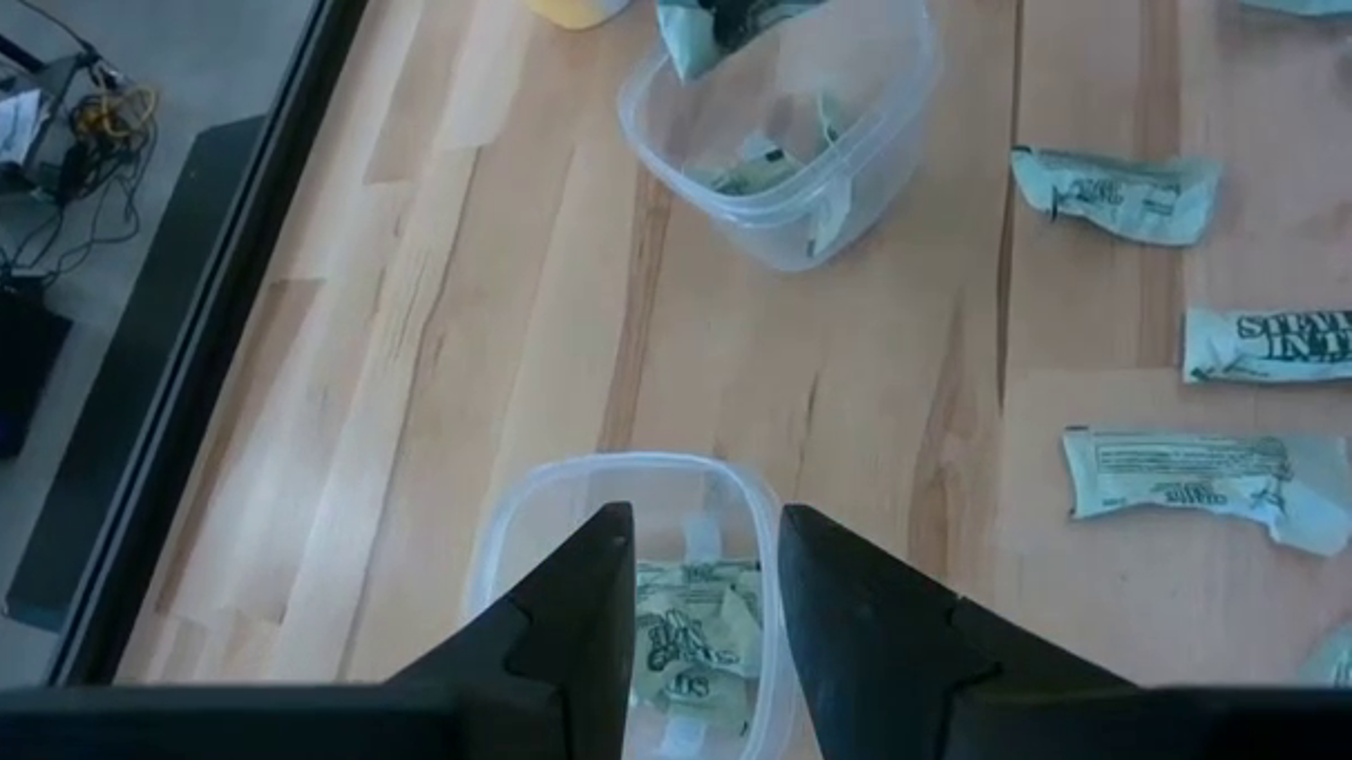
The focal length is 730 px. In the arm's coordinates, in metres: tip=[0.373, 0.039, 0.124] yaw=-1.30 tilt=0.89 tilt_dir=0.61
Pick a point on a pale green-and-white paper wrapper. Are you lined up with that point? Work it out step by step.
Pale green-and-white paper wrapper: at (1245, 345)
Where the gripper would land if lowered vertically: (839, 648)
Gap right in the image: about 0.111 m
Gap up in the image: about 0.061 m
Image right, in the arm's axes = (cos(yaw), sin(yaw)) = (cos(-1.30), sin(-1.30)) = (0.267, -0.964)
Image up, in the arm's axes = (-sin(yaw), cos(yaw)) = (0.964, 0.267)
Move = gap right * image right + gap up * image up = 0.111 * (0.267, -0.964) + 0.061 * (0.964, 0.267) = (0.088, -0.091) m
Target = tip + move = (0.373, 0.039) + (0.088, -0.091) = (0.461, -0.052) m
Length of the move = sqrt(0.088^2 + (-0.091)^2) = 0.127 m
Lined up (within 0.02 m)? 0.127 >= 0.02, so no
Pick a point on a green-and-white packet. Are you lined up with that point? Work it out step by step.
Green-and-white packet: at (1140, 200)
Where the gripper would land if lowered vertically: (839, 648)
Gap right in the image: about 0.102 m
Gap up in the image: about 0.111 m
Image right, in the arm's axes = (cos(yaw), sin(yaw)) = (cos(-1.30), sin(-1.30)) = (0.267, -0.964)
Image up, in the arm's axes = (-sin(yaw), cos(yaw)) = (0.964, 0.267)
Move = gap right * image right + gap up * image up = 0.102 * (0.267, -0.964) + 0.111 * (0.964, 0.267) = (0.134, -0.069) m
Target = tip + move = (0.373, 0.039) + (0.134, -0.069) = (0.507, -0.030) m
Length of the move = sqrt(0.134^2 + (-0.069)^2) = 0.151 m
Lined up (within 0.02 m)? 0.151 >= 0.02, so no
